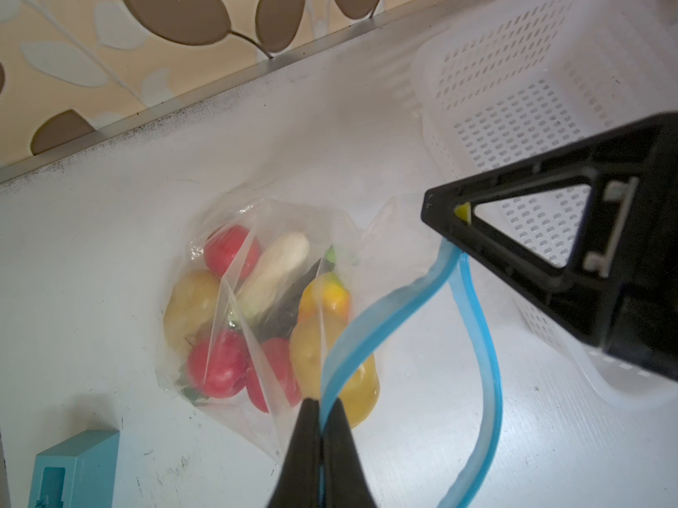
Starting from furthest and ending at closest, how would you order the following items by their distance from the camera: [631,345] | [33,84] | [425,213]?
[33,84] > [425,213] > [631,345]

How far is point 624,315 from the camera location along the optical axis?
9.1 cm

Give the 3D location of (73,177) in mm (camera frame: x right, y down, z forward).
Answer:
(-368, -99, 369)

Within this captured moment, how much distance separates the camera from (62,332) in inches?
13.25

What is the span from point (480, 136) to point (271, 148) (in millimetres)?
273

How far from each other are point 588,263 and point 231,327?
0.267m

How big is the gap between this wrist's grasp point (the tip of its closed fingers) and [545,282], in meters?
0.091

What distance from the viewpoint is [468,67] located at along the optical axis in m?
0.324

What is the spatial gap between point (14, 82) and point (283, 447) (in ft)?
1.592

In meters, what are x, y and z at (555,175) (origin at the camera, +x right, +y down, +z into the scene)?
(0.077, -0.026, 0.105)

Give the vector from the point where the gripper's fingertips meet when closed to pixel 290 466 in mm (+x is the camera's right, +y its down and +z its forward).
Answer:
(-5, -4, -28)

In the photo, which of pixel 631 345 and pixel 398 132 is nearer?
pixel 631 345

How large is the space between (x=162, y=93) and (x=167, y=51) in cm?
6.5

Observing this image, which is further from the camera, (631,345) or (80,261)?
(80,261)

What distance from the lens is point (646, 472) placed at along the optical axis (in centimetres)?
32.0

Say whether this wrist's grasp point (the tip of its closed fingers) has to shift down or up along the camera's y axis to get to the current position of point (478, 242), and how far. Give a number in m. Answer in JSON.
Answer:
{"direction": "up", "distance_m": 0.056}

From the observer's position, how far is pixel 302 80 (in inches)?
15.51

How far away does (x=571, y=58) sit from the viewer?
368 mm

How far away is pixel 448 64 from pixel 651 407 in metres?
0.330

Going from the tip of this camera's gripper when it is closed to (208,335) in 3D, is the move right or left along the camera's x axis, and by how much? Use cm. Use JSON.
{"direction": "left", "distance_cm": 12.5}

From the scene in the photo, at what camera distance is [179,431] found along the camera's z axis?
32.0 centimetres

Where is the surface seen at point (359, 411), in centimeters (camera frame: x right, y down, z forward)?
(1.5, 11.5, 22.2)

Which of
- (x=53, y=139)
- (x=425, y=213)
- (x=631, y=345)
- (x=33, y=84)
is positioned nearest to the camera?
(x=631, y=345)

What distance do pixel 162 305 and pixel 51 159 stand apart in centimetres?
28.1

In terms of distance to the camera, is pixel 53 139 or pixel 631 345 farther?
pixel 53 139

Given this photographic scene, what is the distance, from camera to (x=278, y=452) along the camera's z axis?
0.308 m

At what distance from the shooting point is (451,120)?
375 mm
